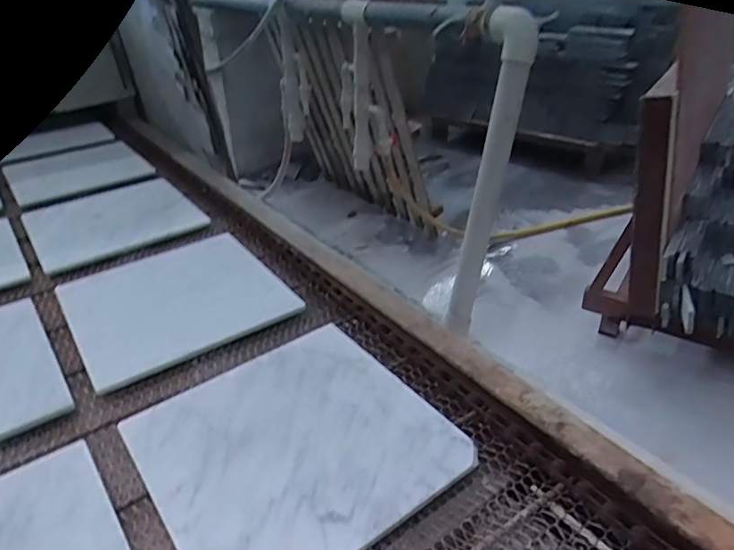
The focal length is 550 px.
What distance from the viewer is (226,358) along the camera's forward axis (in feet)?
2.456

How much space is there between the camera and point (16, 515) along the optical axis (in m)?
0.536

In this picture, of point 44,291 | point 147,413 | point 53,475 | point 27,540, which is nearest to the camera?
point 27,540

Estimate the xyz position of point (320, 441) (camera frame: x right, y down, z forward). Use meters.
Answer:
(-0.051, 0.185, 0.602)

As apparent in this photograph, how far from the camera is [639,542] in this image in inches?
19.78

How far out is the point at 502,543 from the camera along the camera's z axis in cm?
51.0

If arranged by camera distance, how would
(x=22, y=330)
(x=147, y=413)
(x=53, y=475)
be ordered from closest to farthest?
(x=53, y=475) → (x=147, y=413) → (x=22, y=330)

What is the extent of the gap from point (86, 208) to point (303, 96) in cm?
154.0

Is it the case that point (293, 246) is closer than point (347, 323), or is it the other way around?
point (347, 323)

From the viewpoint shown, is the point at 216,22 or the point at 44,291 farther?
the point at 216,22

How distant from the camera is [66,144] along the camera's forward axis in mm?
1533

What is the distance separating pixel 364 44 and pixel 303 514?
1.706 meters

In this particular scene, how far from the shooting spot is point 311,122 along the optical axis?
2.619m

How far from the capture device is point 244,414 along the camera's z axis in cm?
64.2

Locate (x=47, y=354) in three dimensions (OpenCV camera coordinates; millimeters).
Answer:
(-436, 109, 750)

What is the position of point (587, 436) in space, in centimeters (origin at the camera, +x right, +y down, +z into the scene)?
(24.6, 18.0, 60.2)

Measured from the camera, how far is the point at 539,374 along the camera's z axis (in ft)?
5.428

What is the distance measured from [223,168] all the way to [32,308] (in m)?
0.581

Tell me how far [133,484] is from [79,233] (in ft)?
2.076

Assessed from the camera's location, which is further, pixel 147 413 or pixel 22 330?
pixel 22 330

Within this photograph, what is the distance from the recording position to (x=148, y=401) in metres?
0.680

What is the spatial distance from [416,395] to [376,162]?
5.955 ft

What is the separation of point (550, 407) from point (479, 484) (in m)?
0.138
